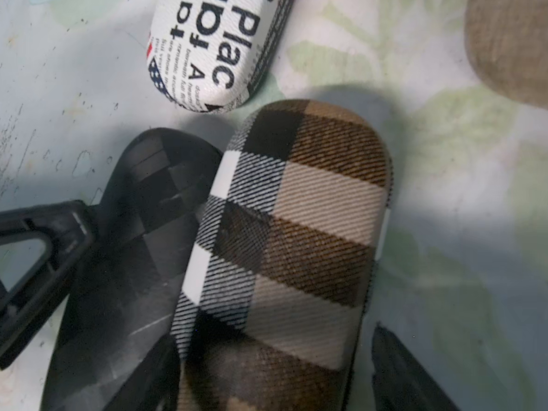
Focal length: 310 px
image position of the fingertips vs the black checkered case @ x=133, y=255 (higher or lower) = lower
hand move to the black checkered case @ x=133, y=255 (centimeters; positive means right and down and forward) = [-5.6, -0.2, +3.3]
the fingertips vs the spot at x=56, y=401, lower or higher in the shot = higher
